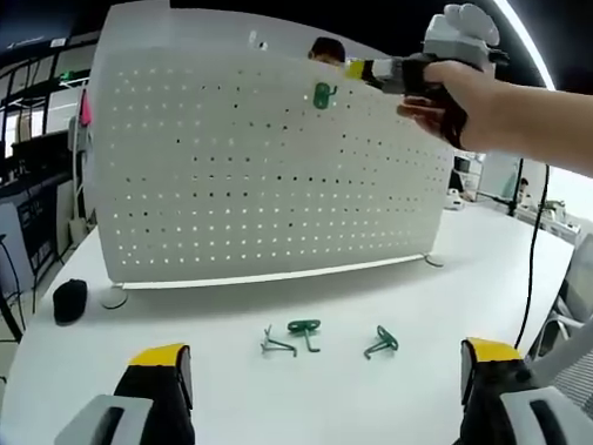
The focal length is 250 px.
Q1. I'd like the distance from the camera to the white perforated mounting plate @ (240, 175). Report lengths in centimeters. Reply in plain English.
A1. The white perforated mounting plate @ (240, 175) lies at roughly 35 cm from the camera.

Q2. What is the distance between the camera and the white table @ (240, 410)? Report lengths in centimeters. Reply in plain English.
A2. The camera is separated from the white table @ (240, 410) by 19 cm.

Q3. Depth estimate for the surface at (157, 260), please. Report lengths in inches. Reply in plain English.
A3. The surface at (157, 260) is at a depth of 14 in.

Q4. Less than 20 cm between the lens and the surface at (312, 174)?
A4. Nope

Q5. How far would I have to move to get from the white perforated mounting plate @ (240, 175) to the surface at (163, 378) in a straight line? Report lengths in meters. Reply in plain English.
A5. The white perforated mounting plate @ (240, 175) and the surface at (163, 378) sit about 0.31 m from each other.

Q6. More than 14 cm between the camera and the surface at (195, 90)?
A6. Yep

